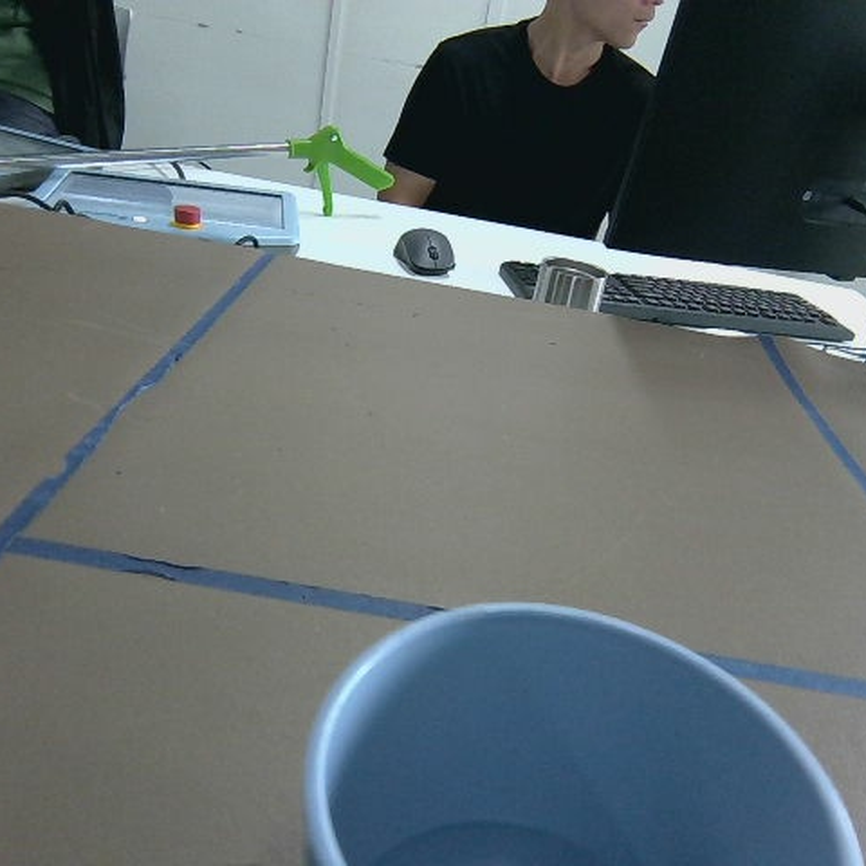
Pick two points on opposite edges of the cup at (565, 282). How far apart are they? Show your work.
Actual span: about 5.4 cm
Opposite edges: (538, 277), (602, 289)
Apparent span = sqrt((602 - 538)^2 + (289 - 277)^2) = 65 px
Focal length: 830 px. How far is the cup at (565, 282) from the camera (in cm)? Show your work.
Distance from the camera = focal length * actual span / apparent span = 830 * 5.4 / 65 = 69.0 cm
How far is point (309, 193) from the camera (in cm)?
127.7
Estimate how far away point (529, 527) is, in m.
0.375
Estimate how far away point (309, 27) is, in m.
2.304
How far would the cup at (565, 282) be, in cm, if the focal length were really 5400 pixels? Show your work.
Distance from the camera = focal length * actual span / apparent span = 5400 * 5.4 / 65 = 448.6 cm
